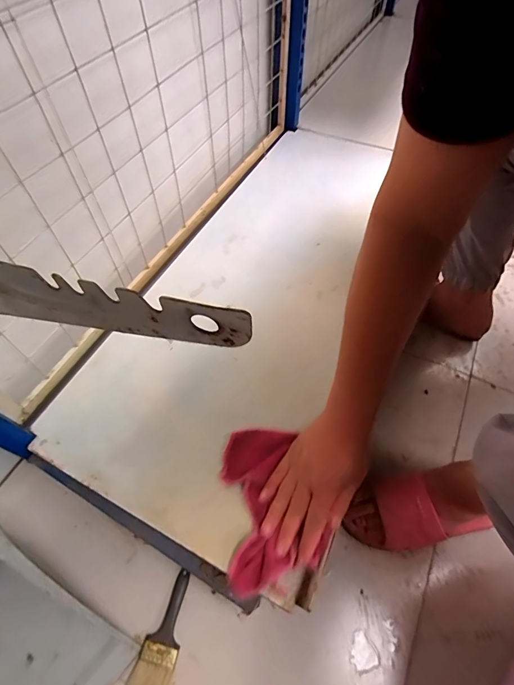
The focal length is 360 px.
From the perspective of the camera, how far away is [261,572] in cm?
37.7

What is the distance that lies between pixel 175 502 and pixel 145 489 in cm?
4.0

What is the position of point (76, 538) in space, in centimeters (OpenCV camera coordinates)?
(-25.0, 27.2, 49.9)

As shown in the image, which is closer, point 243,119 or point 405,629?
point 405,629

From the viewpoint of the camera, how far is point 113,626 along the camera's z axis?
44.3cm

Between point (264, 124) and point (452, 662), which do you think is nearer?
point (452, 662)

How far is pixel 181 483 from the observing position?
442 mm

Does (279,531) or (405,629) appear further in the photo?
(405,629)

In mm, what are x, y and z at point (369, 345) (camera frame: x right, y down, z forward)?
(114, 3, 363)

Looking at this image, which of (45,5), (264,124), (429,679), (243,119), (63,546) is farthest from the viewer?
(264,124)

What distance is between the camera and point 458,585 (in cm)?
47.6

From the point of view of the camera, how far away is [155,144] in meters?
0.542

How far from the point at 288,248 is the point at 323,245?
2.47 inches

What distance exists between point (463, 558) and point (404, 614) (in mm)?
117

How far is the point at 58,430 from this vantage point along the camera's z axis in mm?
482

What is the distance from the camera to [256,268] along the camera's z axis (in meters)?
0.647

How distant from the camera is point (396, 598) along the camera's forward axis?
0.463 meters

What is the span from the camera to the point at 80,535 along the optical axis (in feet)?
1.648

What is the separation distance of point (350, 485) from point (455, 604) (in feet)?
0.829

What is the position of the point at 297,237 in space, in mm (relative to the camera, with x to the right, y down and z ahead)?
(76, -198, 681)

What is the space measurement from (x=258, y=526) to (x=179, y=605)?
0.177 meters

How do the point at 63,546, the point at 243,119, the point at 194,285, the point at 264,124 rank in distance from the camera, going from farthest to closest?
the point at 264,124 → the point at 243,119 → the point at 194,285 → the point at 63,546

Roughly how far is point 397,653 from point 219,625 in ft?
0.713
